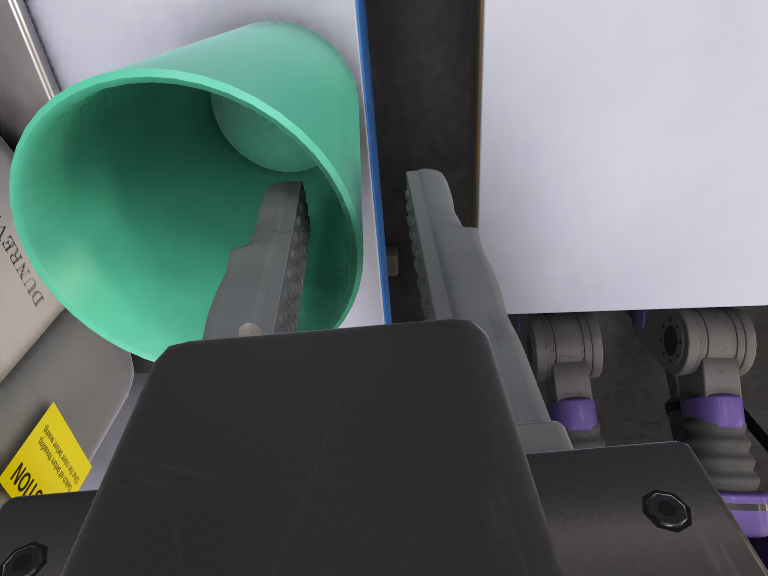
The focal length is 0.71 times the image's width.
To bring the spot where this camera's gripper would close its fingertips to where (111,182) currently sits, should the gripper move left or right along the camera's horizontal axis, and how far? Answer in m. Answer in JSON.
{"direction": "left", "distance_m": 0.081}

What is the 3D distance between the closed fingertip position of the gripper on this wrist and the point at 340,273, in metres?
0.02

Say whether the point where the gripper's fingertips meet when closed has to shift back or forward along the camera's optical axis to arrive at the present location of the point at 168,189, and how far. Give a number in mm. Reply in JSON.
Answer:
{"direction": "forward", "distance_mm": 45}

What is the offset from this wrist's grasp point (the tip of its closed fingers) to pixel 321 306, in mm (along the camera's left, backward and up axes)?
(11, -5, -32)

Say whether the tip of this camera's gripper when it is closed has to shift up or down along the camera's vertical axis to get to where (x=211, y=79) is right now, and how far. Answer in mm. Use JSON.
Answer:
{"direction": "up", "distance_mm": 20}

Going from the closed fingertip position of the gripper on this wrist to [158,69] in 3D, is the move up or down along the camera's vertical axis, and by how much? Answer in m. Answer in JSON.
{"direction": "up", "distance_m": 0.021}

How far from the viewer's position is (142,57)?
24.4 centimetres

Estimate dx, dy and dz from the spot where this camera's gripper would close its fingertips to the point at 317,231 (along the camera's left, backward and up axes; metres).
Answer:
(0.018, -0.049, -0.004)

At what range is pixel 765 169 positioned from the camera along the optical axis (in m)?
0.26

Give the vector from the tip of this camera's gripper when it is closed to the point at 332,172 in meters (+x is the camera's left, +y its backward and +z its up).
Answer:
(0.004, 0.034, 0.001)

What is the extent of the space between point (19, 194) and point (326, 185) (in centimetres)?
12.4

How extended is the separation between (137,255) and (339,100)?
3.38 inches

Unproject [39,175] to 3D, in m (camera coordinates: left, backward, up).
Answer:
(0.090, -0.143, 0.029)

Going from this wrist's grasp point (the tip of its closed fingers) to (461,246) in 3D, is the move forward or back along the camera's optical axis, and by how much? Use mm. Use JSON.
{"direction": "back", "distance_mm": 43}

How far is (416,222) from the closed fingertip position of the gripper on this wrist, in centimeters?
3.7

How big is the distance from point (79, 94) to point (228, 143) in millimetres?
139

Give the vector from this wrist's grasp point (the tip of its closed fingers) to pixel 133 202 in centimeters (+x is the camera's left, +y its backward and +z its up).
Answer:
(7.9, -2.5, 0.3)

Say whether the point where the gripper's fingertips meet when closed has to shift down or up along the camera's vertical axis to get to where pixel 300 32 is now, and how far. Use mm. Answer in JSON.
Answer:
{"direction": "up", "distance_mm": 75}

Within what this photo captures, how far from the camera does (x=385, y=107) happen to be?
100.7 cm

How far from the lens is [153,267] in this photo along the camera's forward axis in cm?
19.0
